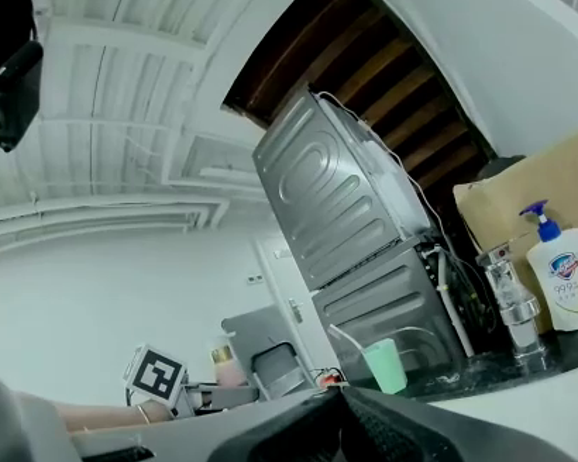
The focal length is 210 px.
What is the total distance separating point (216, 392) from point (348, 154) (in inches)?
31.02

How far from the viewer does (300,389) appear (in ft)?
5.692

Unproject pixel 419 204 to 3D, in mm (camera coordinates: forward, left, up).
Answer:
(725, -486, 120)

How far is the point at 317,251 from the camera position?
33.61 inches

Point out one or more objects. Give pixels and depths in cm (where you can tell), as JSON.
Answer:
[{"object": "green cup", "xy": [384, 364], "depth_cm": 30.1}, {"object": "tap", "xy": [506, 295], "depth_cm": 16.5}, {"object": "pump bottle", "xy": [567, 286]}]

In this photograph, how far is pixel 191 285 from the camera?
83.16 inches

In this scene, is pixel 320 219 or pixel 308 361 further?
pixel 308 361

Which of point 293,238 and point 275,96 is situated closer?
point 293,238

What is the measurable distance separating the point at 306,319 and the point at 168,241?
6.107 ft

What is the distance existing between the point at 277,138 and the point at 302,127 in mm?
168

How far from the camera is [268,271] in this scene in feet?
8.980

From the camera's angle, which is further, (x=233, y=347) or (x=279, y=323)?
(x=279, y=323)

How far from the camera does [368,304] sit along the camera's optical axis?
2.211 ft

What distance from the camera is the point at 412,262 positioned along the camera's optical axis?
567mm

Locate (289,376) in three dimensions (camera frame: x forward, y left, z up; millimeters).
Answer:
(1773, 52, -1397)

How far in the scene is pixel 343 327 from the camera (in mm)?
757

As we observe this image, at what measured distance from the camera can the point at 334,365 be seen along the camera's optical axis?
2336 mm

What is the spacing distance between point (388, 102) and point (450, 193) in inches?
46.09
